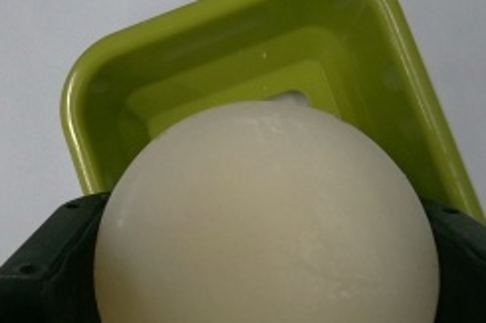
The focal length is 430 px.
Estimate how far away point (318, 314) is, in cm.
7.2
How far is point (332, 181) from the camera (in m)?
0.074
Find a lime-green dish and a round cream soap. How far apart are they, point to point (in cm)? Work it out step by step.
Lime-green dish: pixel (298, 34), depth ≈ 12.5 cm
Round cream soap: pixel (266, 254), depth ≈ 7.2 cm
Gap across the image ≈ 5.8 cm
Depth gap = 12.5 - 7.2 = 5.3 cm
Total distance = √(gap across the image² + depth gap²) = √(5.8² + 5.3²) = 7.9 cm
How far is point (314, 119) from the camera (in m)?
0.078
